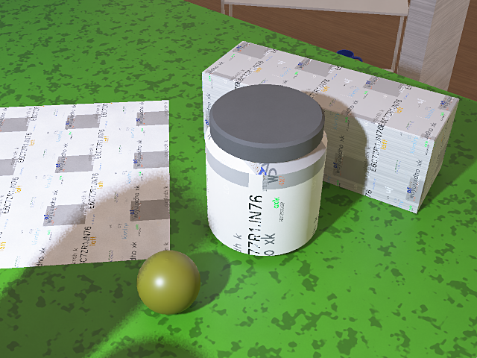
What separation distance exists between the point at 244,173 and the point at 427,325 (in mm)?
149

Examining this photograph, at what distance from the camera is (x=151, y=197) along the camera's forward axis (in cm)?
47.8

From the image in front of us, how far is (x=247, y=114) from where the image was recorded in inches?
15.52

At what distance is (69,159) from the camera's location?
51.6cm

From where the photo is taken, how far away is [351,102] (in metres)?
0.46

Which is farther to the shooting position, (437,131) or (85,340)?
(437,131)

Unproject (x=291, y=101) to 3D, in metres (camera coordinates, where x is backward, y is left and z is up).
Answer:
(-0.406, -0.035, 0.051)

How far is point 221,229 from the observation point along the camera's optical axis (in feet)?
1.39

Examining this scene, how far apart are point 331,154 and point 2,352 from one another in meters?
0.27

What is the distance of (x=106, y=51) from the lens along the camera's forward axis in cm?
66.9

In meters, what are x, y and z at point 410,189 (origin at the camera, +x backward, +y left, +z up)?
(-0.455, -0.128, -0.008)

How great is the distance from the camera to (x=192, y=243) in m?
0.44

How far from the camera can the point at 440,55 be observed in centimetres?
163.1

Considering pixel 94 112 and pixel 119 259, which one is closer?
pixel 119 259

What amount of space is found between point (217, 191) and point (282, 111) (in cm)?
6.8

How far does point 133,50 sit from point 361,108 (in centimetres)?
31.3

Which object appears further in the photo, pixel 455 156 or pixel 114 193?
pixel 455 156

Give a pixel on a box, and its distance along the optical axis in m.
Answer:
(361, 123), 0.446 m
